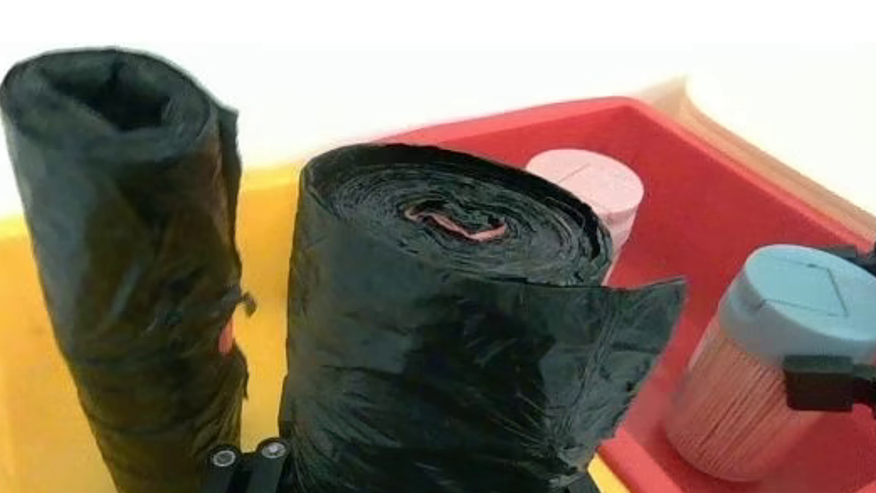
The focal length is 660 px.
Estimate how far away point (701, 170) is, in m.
0.342
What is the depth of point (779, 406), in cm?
23.6
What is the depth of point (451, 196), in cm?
11.8
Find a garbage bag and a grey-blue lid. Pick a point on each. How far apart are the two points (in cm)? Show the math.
Garbage bag: pixel (121, 145), depth ≈ 13.5 cm
Grey-blue lid: pixel (797, 300), depth ≈ 21.9 cm
Gap across the image ≈ 19.6 cm
Depth gap = 21.9 - 13.5 = 8.4 cm
Total distance = sqrt(gap across the image^2 + depth gap^2) = sqrt(19.6^2 + 8.4^2) = 21.3 cm
